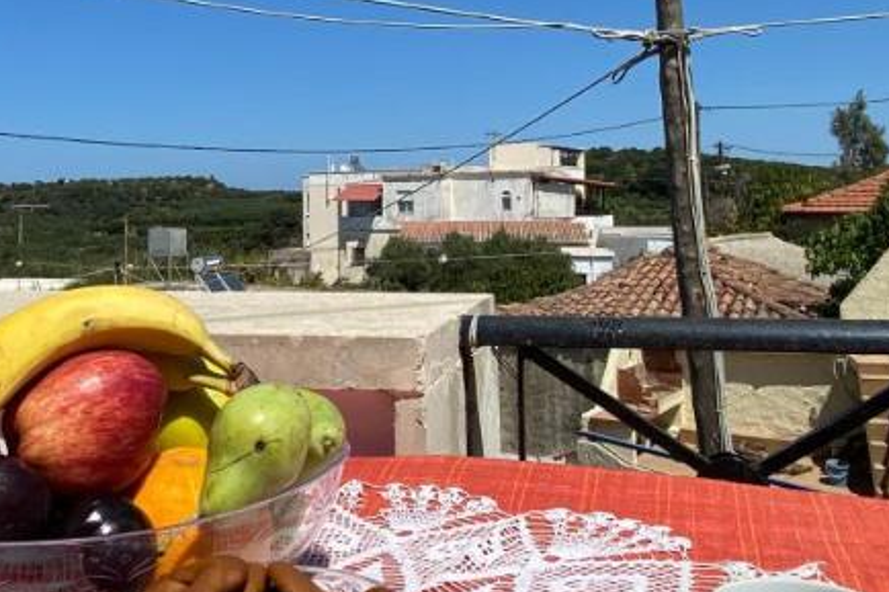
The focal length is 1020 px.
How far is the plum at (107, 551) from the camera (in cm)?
81.1
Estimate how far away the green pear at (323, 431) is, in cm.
93.0
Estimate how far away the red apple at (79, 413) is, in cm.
84.2
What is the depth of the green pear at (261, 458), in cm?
86.6
